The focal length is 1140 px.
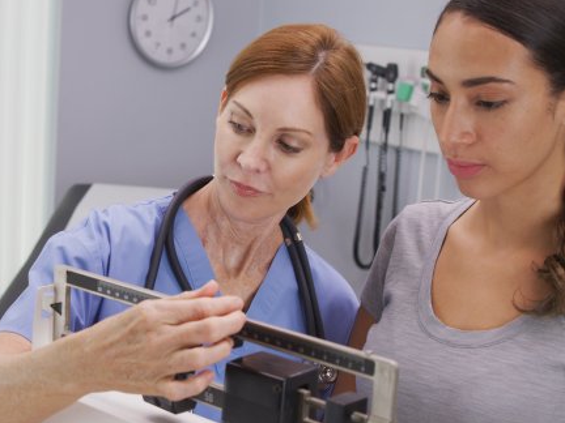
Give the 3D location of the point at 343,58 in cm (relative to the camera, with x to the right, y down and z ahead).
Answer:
(7, -17, 130)

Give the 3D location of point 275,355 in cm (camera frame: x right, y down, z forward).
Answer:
(-1, 12, 97)

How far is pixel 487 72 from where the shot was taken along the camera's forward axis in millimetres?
1157

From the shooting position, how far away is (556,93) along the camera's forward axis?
118cm

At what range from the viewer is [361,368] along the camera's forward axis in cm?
90

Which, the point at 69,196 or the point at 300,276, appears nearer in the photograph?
the point at 300,276

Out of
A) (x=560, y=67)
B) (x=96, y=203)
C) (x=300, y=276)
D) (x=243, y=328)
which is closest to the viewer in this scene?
(x=243, y=328)

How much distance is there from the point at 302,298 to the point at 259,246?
8 centimetres

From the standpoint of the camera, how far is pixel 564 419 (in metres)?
1.17

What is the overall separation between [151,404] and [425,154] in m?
2.35

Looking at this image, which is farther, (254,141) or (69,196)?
(69,196)

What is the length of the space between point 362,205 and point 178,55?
0.77m

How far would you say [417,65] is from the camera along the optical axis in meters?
3.28

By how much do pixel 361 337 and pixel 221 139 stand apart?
29cm

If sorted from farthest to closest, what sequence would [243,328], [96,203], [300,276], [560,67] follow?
[96,203] > [300,276] > [560,67] > [243,328]

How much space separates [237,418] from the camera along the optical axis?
933mm

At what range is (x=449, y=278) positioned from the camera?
1282 mm

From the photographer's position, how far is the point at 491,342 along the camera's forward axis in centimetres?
121

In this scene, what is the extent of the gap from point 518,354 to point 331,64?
37 centimetres

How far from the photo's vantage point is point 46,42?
343cm

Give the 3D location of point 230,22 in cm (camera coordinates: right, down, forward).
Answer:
(-17, -62, 380)

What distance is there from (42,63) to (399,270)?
2326mm
